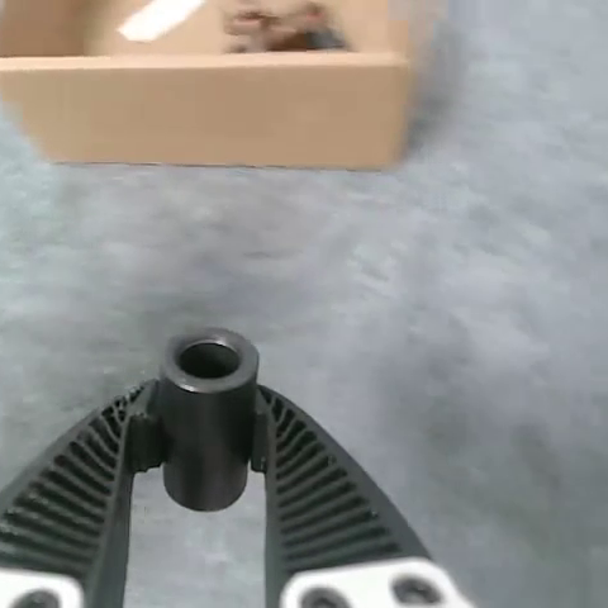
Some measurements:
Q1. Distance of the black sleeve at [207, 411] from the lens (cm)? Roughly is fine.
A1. 11 cm

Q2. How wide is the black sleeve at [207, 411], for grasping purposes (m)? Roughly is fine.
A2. 0.02 m

